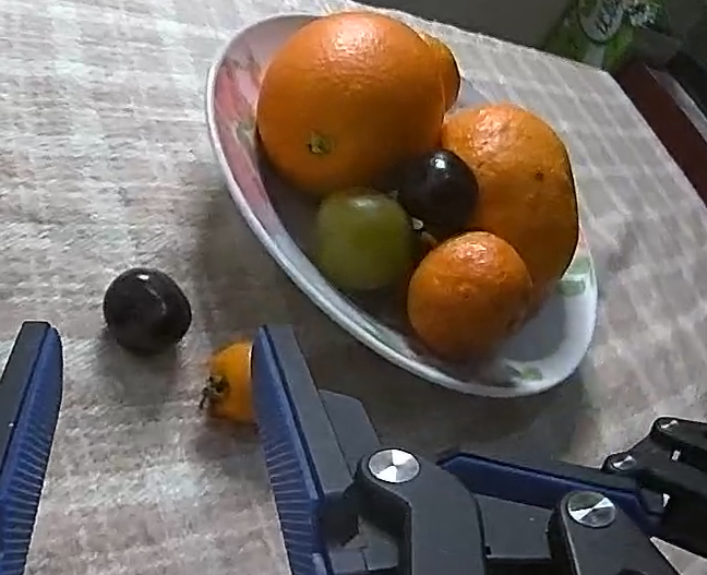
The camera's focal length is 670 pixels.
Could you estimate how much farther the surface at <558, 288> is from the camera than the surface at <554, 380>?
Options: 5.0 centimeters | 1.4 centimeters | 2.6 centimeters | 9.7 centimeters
5.0 centimeters

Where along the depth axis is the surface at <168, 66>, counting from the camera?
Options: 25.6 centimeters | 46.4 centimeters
25.6 centimeters

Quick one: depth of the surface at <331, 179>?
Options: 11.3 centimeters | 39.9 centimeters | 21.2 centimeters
21.2 centimeters

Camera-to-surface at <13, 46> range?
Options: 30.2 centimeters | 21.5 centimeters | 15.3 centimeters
21.5 centimeters

